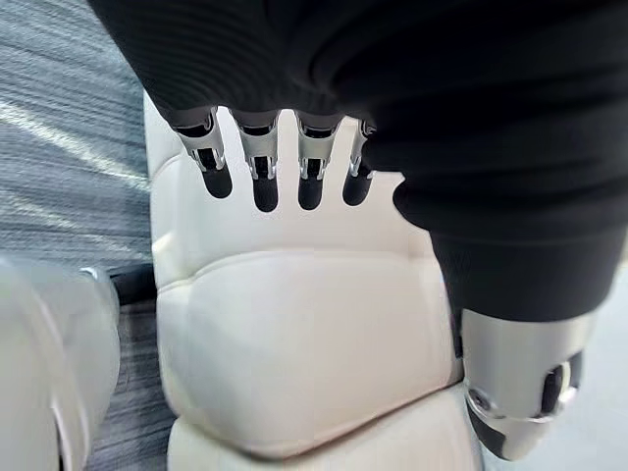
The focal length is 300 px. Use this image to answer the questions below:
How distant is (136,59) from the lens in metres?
0.066

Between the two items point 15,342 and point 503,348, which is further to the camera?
point 15,342

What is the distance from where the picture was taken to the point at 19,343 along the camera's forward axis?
183 millimetres

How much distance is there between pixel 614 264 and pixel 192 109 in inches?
4.09

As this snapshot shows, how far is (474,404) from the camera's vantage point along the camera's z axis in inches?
3.08

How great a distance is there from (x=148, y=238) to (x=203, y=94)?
581 mm

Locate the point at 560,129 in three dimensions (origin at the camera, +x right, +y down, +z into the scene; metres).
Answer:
(0.031, -0.015, 0.038)

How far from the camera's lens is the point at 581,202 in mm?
42

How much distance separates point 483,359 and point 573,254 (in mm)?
31

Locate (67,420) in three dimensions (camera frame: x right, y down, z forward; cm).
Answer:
(-17.9, 12.4, 20.8)

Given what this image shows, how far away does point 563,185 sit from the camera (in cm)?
4.2

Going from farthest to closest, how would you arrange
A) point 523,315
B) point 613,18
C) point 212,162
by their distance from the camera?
point 212,162 → point 523,315 → point 613,18

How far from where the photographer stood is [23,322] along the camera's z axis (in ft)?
0.631

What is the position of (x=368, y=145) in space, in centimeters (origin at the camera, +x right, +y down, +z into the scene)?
(1.0, -2.0, 6.1)

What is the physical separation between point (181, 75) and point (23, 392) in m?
0.224

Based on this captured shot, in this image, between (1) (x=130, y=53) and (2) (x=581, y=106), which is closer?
(2) (x=581, y=106)

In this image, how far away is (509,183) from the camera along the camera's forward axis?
0.145ft

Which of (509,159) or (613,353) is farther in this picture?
(613,353)

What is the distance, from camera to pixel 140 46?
0.200 ft

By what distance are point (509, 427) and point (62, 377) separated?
272 mm

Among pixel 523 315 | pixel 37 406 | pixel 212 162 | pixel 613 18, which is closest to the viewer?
pixel 613 18

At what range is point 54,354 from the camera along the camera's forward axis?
0.207 m

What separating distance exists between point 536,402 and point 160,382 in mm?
622
